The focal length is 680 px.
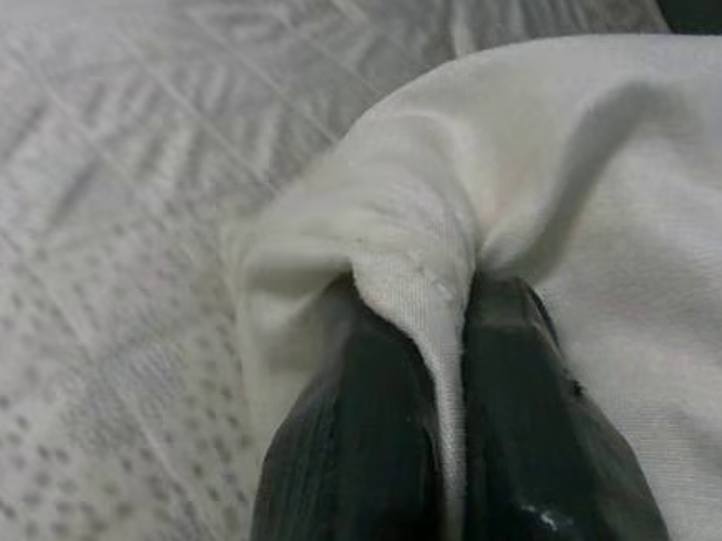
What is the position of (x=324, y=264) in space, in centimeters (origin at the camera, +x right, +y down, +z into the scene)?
(-0.5, -0.1, 9.0)

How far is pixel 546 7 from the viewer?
35.87 inches

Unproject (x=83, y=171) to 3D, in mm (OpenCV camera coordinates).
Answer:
(-220, -78, 532)

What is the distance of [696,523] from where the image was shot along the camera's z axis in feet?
0.236

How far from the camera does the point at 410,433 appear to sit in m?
0.061

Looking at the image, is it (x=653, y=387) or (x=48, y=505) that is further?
(x=48, y=505)

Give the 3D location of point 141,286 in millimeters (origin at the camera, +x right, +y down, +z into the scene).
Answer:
(-155, 11, 476)

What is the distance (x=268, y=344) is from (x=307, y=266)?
0.020 meters

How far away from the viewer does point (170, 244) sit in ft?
1.659

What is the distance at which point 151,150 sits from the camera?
1.857 feet

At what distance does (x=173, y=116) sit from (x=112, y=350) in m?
0.248

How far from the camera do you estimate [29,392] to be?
0.410 metres

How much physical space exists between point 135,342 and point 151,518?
11.8 cm

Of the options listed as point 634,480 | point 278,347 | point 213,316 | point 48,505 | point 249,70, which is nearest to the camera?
point 634,480

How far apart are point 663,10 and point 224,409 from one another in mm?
882

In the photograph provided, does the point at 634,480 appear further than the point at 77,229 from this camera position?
No

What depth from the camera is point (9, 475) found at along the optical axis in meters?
0.377

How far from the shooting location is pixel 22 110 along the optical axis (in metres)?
0.562

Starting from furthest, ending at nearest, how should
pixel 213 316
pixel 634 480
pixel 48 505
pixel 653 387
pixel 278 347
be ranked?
pixel 213 316 > pixel 48 505 > pixel 278 347 > pixel 653 387 > pixel 634 480

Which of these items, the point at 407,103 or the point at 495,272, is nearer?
the point at 495,272

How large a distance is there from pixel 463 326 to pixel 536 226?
0.027m

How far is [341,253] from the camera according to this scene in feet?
0.283

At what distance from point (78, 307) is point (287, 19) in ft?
1.442
